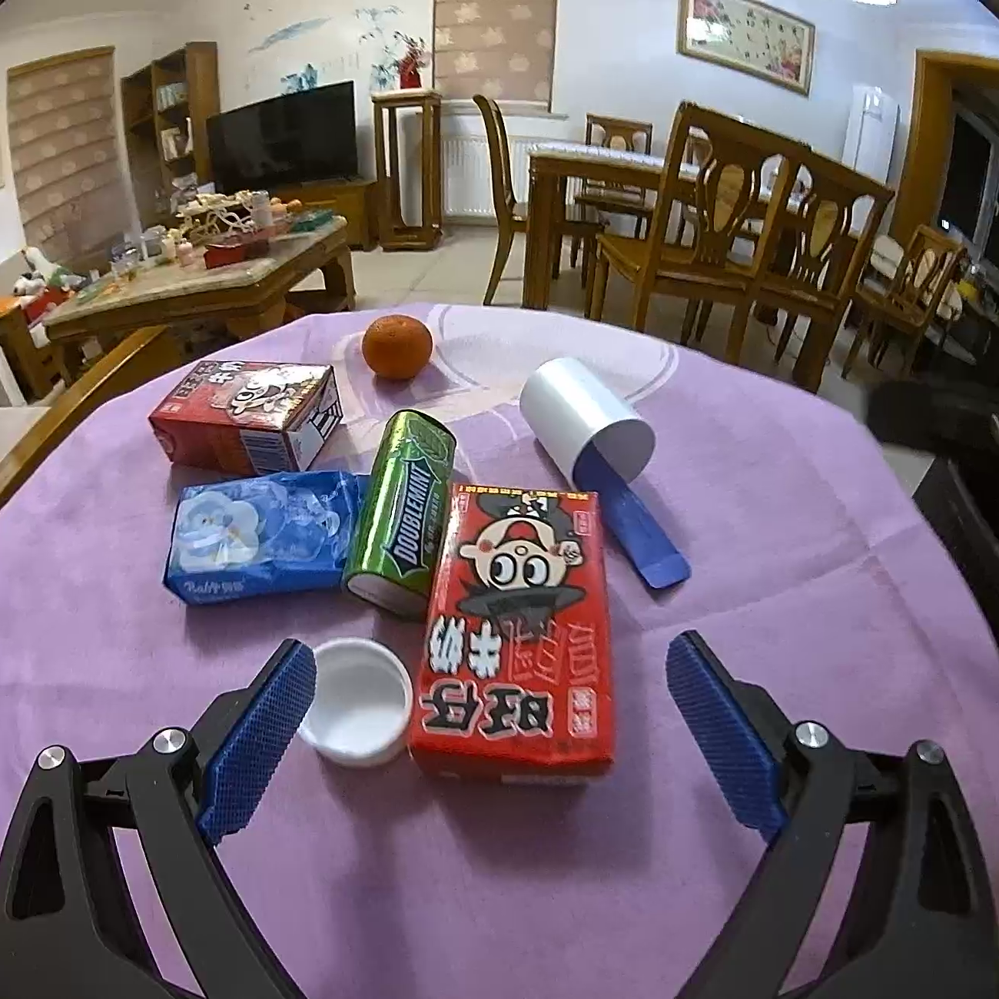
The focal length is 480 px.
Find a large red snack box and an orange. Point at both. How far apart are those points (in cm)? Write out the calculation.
Large red snack box: at (521, 629), depth ≈ 11.5 cm
Orange: at (396, 346), depth ≈ 23.5 cm
Difference across the image ≈ 13.0 cm
Depth difference = 23.5 − 11.5 = 12.0 cm
Distance = √(difference across the image² + depth difference²) = √(13.0² + 12.0²) = 17.7 cm
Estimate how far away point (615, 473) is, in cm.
18.6
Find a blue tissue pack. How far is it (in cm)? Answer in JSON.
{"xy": [256, 539], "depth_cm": 15.0}
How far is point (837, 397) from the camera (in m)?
1.80
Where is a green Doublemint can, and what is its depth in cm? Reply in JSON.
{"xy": [400, 513], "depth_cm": 14.7}
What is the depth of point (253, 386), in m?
0.19
